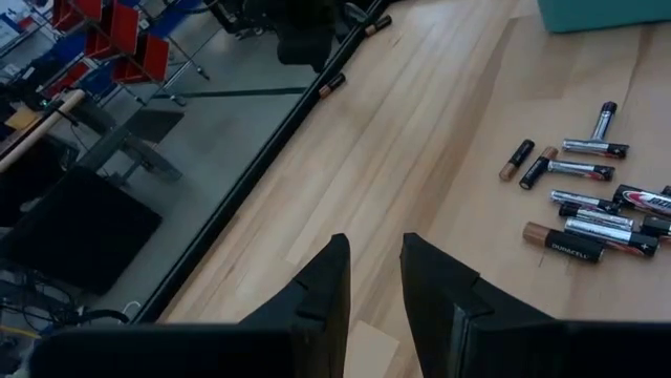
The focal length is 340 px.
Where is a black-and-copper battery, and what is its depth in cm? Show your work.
Position in the image: (520, 155)
Edge pixels: (501, 180), (531, 140)
Span in pixels = sqrt((531 - 501)^2 + (180 - 140)^2) = 50 px
Physical span ≈ 4.5 cm
Depth = focal length * physical span / span in pixels = 340 * 4.5 / 50 = 30.6 cm
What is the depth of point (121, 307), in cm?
193.2
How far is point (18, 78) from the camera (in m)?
2.148
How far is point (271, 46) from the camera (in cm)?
336.2
